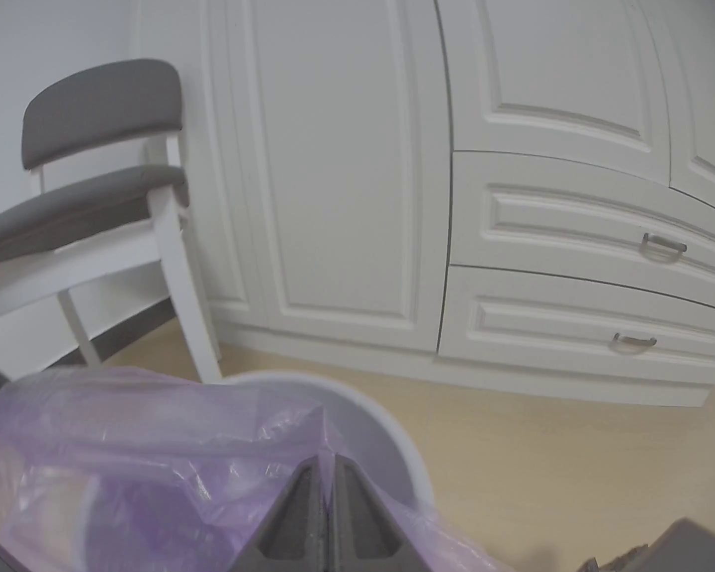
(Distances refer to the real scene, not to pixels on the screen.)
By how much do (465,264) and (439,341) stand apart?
0.16m

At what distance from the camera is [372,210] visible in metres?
0.45

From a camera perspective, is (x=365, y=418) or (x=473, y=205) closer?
(x=365, y=418)

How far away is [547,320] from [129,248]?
0.62 meters

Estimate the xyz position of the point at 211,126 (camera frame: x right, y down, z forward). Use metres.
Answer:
(-0.306, -0.363, 0.472)

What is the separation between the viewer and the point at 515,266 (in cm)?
40.7

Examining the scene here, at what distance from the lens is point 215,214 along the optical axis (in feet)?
1.80

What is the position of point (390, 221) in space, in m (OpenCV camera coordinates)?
(0.058, -0.111, 0.449)

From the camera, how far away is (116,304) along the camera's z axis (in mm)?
664

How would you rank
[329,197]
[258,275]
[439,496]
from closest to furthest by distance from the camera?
1. [439,496]
2. [329,197]
3. [258,275]

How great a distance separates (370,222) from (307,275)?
6.84 inches

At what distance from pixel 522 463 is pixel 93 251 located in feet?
2.13

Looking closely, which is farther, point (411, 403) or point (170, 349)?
point (170, 349)

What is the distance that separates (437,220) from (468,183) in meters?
0.08

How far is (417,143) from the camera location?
0.39m

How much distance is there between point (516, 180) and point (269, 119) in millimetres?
441

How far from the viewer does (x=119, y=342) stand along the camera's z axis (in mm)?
658

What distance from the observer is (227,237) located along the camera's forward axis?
0.56 metres

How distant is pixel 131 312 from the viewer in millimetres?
719

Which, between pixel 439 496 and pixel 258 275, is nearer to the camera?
pixel 439 496

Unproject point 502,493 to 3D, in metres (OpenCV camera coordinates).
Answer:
(0.232, 0.297, 0.288)

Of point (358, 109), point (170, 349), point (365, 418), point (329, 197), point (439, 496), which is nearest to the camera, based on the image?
point (365, 418)

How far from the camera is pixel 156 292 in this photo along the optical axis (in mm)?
835
